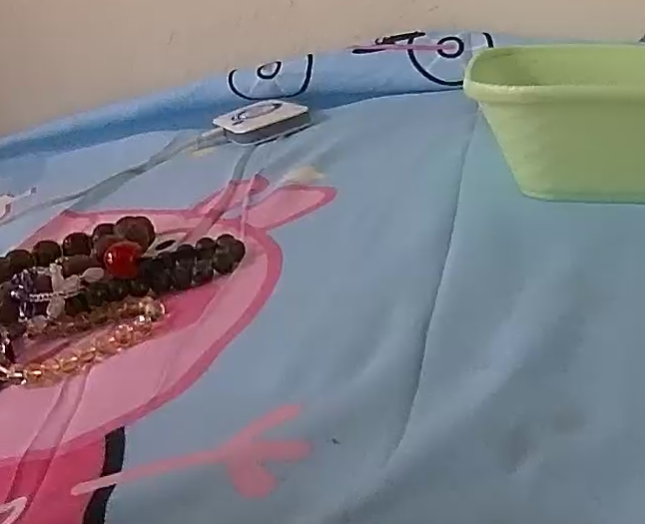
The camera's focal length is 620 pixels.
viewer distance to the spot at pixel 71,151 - 612 millimeters.
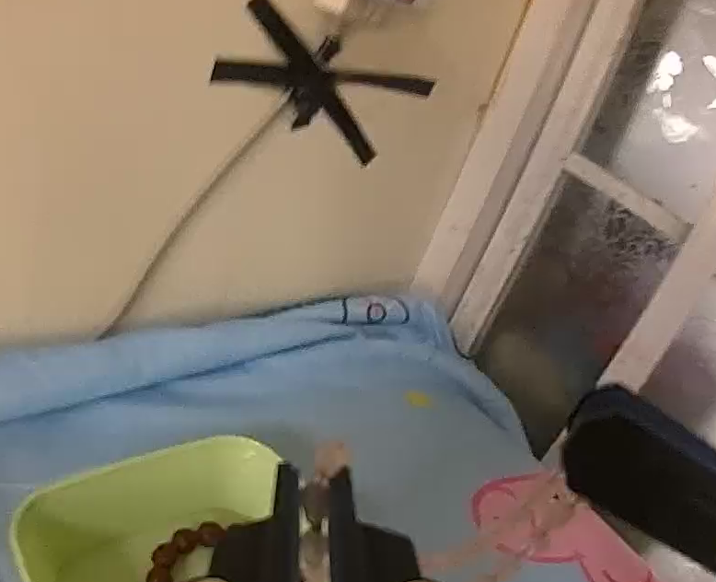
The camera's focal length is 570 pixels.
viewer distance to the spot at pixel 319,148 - 472 millimeters.
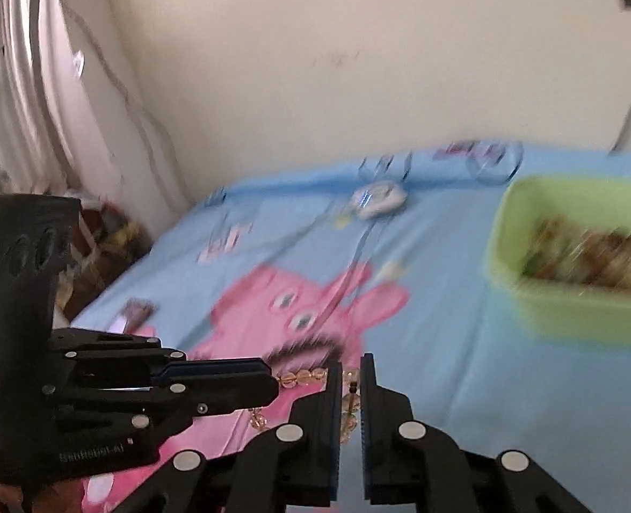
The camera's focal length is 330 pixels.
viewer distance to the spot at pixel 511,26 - 276 millimeters.
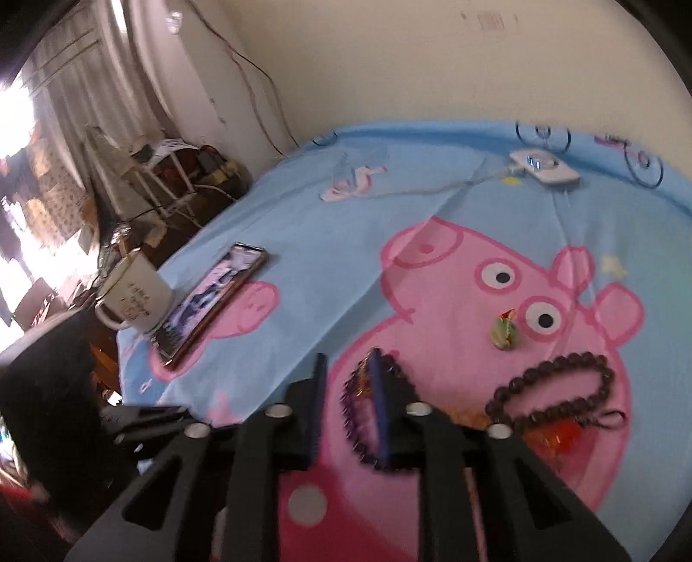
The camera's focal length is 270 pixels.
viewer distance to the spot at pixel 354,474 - 113 millimeters.
